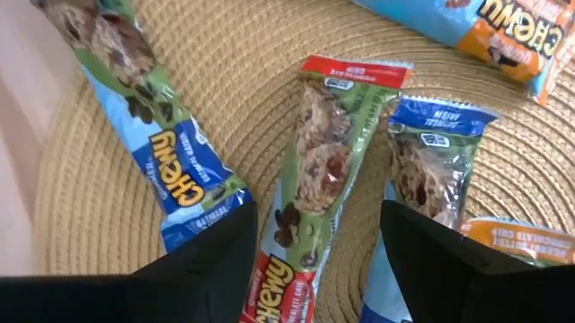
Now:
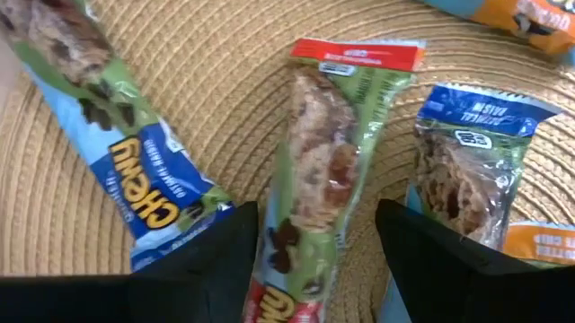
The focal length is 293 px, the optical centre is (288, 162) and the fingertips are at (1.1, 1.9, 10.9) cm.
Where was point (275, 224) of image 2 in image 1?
[281, 207]
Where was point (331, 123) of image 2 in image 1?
[330, 127]
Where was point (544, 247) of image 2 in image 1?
[499, 238]
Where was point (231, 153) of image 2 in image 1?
[248, 148]
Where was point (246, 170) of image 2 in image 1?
[260, 163]
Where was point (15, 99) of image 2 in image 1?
[69, 92]
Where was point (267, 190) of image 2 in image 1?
[276, 180]
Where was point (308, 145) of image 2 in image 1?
[311, 145]
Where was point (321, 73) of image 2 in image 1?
[325, 86]
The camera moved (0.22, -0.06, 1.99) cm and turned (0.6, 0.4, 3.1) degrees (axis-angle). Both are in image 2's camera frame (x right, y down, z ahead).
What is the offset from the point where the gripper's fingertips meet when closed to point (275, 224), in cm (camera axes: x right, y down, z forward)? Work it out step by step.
In image 1: (281, 207)
Lens distortion: small
Without the rotation = (281, 207) rotated by (-0.6, -0.4, -3.1) degrees = (281, 211)
Disparity in y = 211 − 224 = -13 px
Pixels from centre = 211 − 162 = 49 px
Depth = (focal length × move down − pixels from centre × move ahead) ÷ disparity = (293 × (-0.06) − 49 × 1.99) ÷ (-13) = (-17.58 − 97.51) ÷ (-13) = -115.09 ÷ (-13) = 8.9 cm
Right of the camera = (x − centre x) × depth ÷ focal length = (275 − 288) × 8.9 ÷ 293 = -0.4 cm
Down from the camera = (y − centre y) × depth ÷ focal length = (224 − 162) × 8.9 ÷ 293 = 1.9 cm
From the fingertips = (right, down, depth) − fingertips = (-0.4, 1.9, 8.9) − (1.1, 1.9, 10.9) = (-1.5, 0.0, -2.0) cm
If I closed now, would that point be between the fingertips? yes
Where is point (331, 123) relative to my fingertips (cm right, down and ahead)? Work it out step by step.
In image 1: (330, 127)
Lens distortion: small
Without the rotation = (330, 127) rotated by (-0.6, -0.4, -3.1) degrees = (326, 128)
Disparity in x = 326 − 331 = -5 px, too small to triangulate
Estimated depth ≈ 9.0 cm
Right of the camera = (x − centre x) × depth ÷ focal length = (331 − 288) × 9.0 ÷ 293 = 1.3 cm
Down from the camera = (y − centre y) × depth ÷ focal length = (123 − 162) × 9.0 ÷ 293 = -1.2 cm
From the fingertips = (right, down, depth) − fingertips = (1.3, -1.2, 9.0) − (1.1, 1.9, 10.9) = (0.2, -3.1, -1.9) cm
If I closed now, would that point be between the fingertips? no
